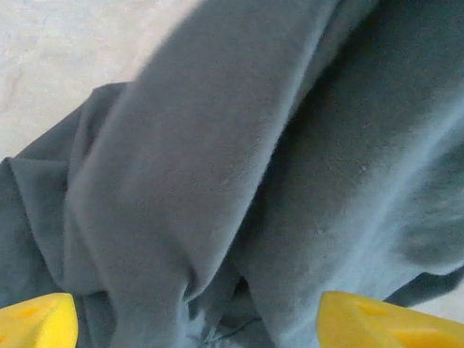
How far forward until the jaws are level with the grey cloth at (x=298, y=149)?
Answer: 4.9 cm
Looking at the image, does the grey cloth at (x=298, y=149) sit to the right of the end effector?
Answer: Yes
